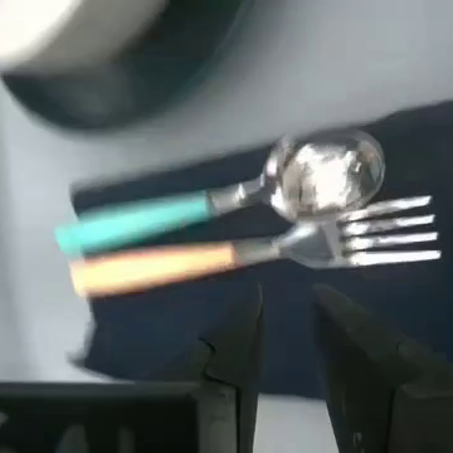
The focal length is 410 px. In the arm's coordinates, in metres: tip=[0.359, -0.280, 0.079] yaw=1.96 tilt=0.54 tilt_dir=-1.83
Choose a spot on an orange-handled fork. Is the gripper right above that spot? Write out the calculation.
Orange-handled fork: pixel (330, 244)
Spot straight below the gripper: (340, 267)
Gap right in the picture ~ -0.004 m
Gap up in the picture ~ 0.009 m
Picture right, in the arm's axes = (cos(yaw), sin(yaw)) = (cos(1.96), sin(1.96)) = (-0.379, 0.925)
Picture up, in the arm's axes = (-sin(yaw), cos(yaw)) = (-0.925, -0.379)
Move = gap right * picture right + gap up * picture up = -0.004 * (-0.379, 0.925) + 0.009 * (-0.925, -0.379) = (-0.007, -0.007) m
Target = tip + move = (0.359, -0.280) + (-0.007, -0.007) = (0.352, -0.287) m
Distance to move = sqrt((-0.007)**2 + (-0.007)**2) = 0.010 m
Lined up (within 0.02 m)? 0.010 < 0.02, so yes
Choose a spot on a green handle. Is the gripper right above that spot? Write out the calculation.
Green handle: pixel (115, 227)
Spot straight below the gripper: (340, 267)
Gap right in the picture ~ -0.122 m
Gap up in the picture ~ 0.014 m
Picture right, in the arm's axes = (cos(yaw), sin(yaw)) = (cos(1.96), sin(1.96)) = (-0.379, 0.925)
Picture up, in the arm's axes = (-sin(yaw), cos(yaw)) = (-0.925, -0.379)
Move = gap right * picture right + gap up * picture up = -0.122 * (-0.379, 0.925) + 0.014 * (-0.925, -0.379) = (0.033, -0.118) m
Target = tip + move = (0.359, -0.280) + (0.033, -0.118) = (0.392, -0.398) m
Distance to move = sqrt(0.033**2 + (-0.118)**2) = 0.123 m
Lined up (within 0.02 m)? 0.123 >= 0.02, so no
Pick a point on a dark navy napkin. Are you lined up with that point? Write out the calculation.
Dark navy napkin: pixel (448, 300)
Spot straight below the gripper: (340, 267)
Gap right in the picture ~ 0.041 m
Gap up in the picture ~ -0.009 m
Picture right, in the arm's axes = (cos(yaw), sin(yaw)) = (cos(1.96), sin(1.96)) = (-0.379, 0.925)
Picture up, in the arm's axes = (-sin(yaw), cos(yaw)) = (-0.925, -0.379)
Move = gap right * picture right + gap up * picture up = 0.041 * (-0.379, 0.925) + (-0.009) * (-0.925, -0.379) = (-0.007, 0.041) m
Target = tip + move = (0.359, -0.280) + (-0.007, 0.041) = (0.352, -0.239) m
Distance to move = sqrt((-0.007)**2 + 0.041**2) = 0.042 m
Lined up (within 0.02 m)? 0.042 >= 0.02, so no
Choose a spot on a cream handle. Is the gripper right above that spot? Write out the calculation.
Cream handle: pixel (137, 269)
Spot straight below the gripper: (340, 267)
Gap right in the picture ~ -0.106 m
Gap up in the picture ~ -0.008 m
Picture right, in the arm's axes = (cos(yaw), sin(yaw)) = (cos(1.96), sin(1.96)) = (-0.379, 0.925)
Picture up, in the arm's axes = (-sin(yaw), cos(yaw)) = (-0.925, -0.379)
Move = gap right * picture right + gap up * picture up = -0.106 * (-0.379, 0.925) + (-0.008) * (-0.925, -0.379) = (0.048, -0.095) m
Target = tip + move = (0.359, -0.280) + (0.048, -0.095) = (0.407, -0.375) m
Distance to move = sqrt(0.048**2 + (-0.095)**2) = 0.106 m
Lined up (within 0.02 m)? 0.106 >= 0.02, so no
